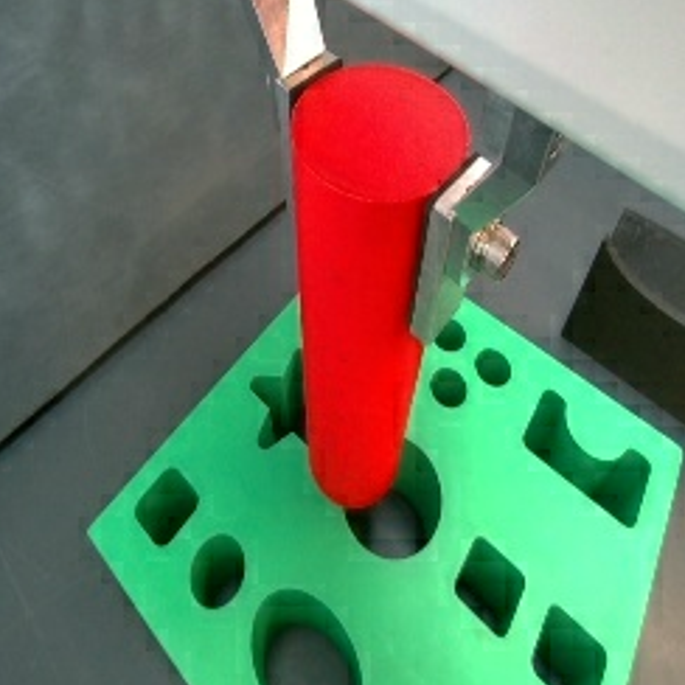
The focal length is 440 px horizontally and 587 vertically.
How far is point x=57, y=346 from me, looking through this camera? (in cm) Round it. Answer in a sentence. The distance between the camera and point x=57, y=346 comes out to 31 centimetres.
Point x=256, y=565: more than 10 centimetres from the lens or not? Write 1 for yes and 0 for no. 1
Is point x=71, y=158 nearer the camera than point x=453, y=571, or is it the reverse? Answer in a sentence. Of point x=71, y=158 and point x=453, y=571, the camera is closer to point x=453, y=571.
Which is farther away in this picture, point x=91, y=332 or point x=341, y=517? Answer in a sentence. As for point x=91, y=332 and point x=341, y=517, the farther away is point x=91, y=332.
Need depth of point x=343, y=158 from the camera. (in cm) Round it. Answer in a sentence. In this image, the depth of point x=343, y=158 is roughly 11 centimetres.
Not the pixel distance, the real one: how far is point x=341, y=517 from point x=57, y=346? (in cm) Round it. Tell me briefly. distance from point x=341, y=517 to point x=57, y=346 is roughly 23 centimetres
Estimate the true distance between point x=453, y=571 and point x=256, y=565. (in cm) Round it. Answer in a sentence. The real-world distance between point x=453, y=571 and point x=256, y=565 is approximately 10 centimetres.
